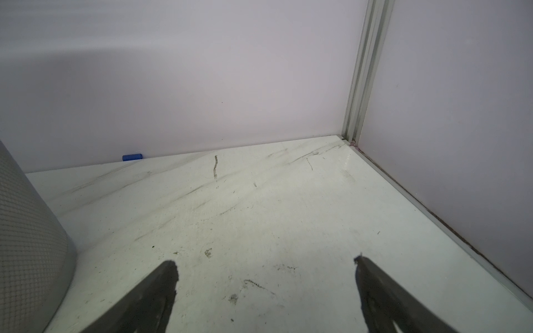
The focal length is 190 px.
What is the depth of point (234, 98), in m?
0.387
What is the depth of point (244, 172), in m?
0.331
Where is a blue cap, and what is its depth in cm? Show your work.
Pixel: (132, 157)
Edge pixels: (122, 158), (142, 156)
Size in the image = √((142 - 122)² + (158 - 156)²) = 20 px
Physical size ≈ 4.2 cm
Depth = focal length · physical size / size in the image = 190 · 4.2 / 20 = 39.9 cm
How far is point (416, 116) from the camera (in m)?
0.311
